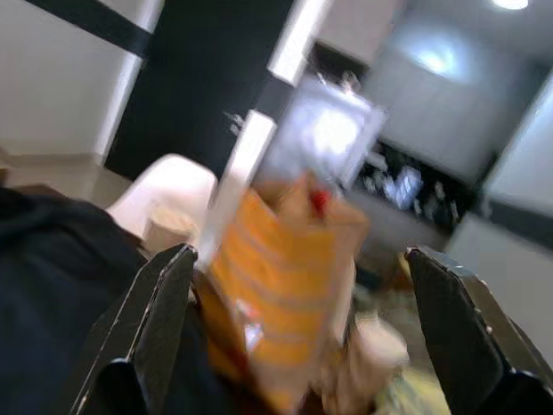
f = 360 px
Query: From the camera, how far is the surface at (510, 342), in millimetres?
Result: 68 mm or so.
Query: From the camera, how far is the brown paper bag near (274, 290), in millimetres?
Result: 418 mm or so.
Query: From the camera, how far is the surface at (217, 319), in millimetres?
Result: 448 mm or so.
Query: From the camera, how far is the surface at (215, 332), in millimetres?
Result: 448 mm or so.
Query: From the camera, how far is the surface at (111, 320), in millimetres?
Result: 74 mm or so.
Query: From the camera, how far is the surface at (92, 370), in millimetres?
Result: 64 mm or so.
